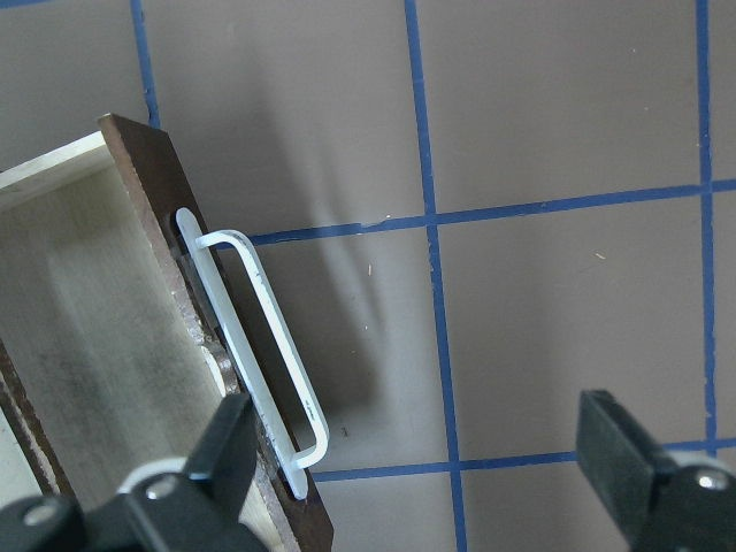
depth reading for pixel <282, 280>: 50 cm
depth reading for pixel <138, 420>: 39 cm
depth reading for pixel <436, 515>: 52 cm
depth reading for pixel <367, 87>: 47 cm
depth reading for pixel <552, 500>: 51 cm
